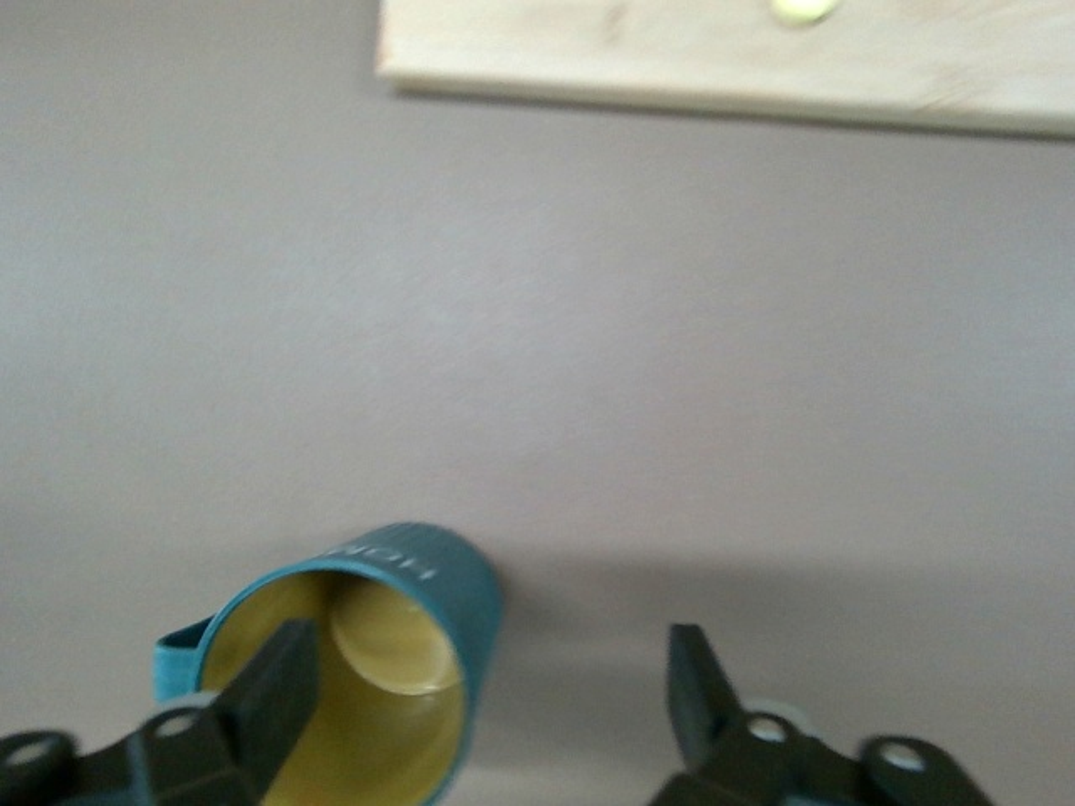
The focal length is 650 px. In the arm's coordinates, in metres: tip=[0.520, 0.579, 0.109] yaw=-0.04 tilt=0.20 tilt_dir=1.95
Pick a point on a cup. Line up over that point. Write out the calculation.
Cup: at (420, 697)
Spot straight below the gripper: (536, 561)
Offset right in the picture ≈ -0.050 m
Offset up in the picture ≈ -0.056 m
Picture right, in the arm's axes = (cos(yaw), sin(yaw)) = (cos(-0.04), sin(-0.04)) = (0.999, -0.040)
Picture up, in the arm's axes = (-sin(yaw), cos(yaw)) = (0.040, 0.999)
Move = offset right · picture right + offset up · picture up = -0.050 · (0.999, -0.040) + (-0.056) · (0.040, 0.999) = (-0.052, -0.054) m
Target = tip + move = (0.520, 0.579) + (-0.052, -0.054) = (0.468, 0.525) m
Distance to move = √((-0.052)² + (-0.054)²) = 0.075 m
Lined up to begin with (within 0.02 m)? 0.075 ≥ 0.02, so no
